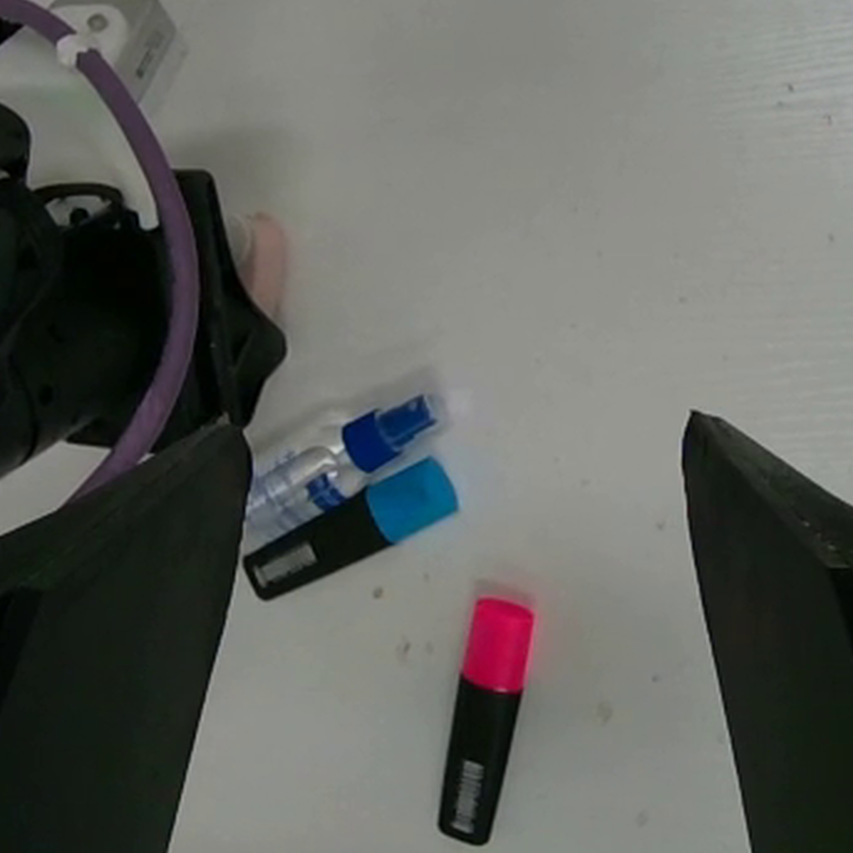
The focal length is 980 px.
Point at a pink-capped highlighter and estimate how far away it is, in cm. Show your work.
Location: (502, 623)
Edge pixels: (461, 839), (508, 600)
Size in the image = √((508 − 461)² + (839 − 600)²) = 244 px
True size ≈ 10.6 cm
Distance from the camera = focal length × true size ÷ size in the image = 980 × 10.6 ÷ 244 = 42.6 cm
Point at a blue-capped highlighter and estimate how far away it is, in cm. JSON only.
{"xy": [397, 507], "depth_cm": 40.9}
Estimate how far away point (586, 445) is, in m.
0.401
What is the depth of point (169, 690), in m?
0.114
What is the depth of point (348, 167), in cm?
42.5
